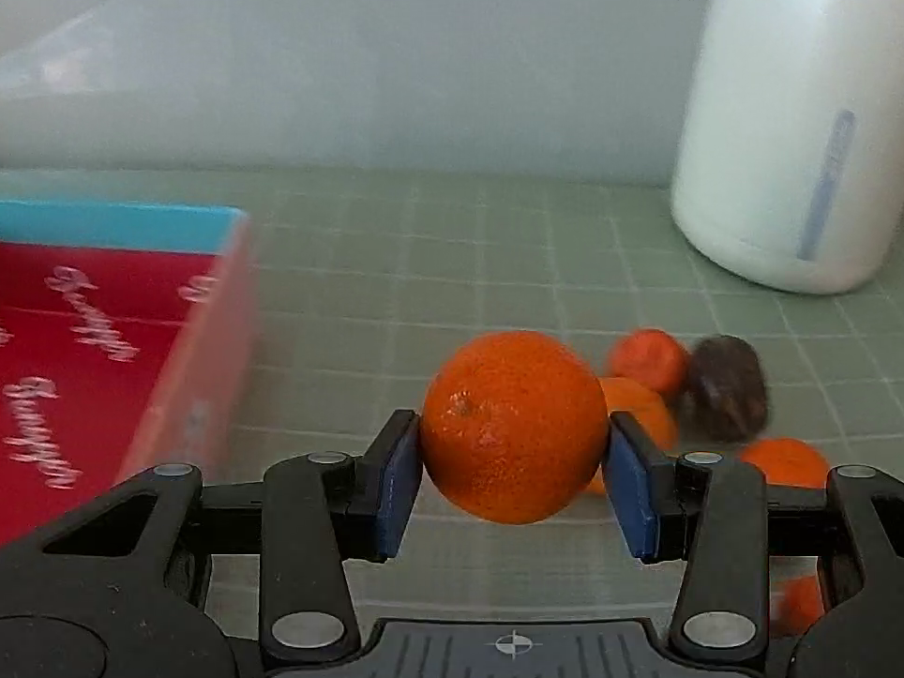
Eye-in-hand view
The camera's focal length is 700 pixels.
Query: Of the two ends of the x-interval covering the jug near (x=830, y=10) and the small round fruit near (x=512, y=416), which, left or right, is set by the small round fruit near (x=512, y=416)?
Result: left
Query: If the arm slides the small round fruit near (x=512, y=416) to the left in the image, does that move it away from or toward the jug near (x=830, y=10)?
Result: away from
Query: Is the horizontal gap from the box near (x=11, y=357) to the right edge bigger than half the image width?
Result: yes
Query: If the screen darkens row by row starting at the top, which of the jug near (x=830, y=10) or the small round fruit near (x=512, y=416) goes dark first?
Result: the jug
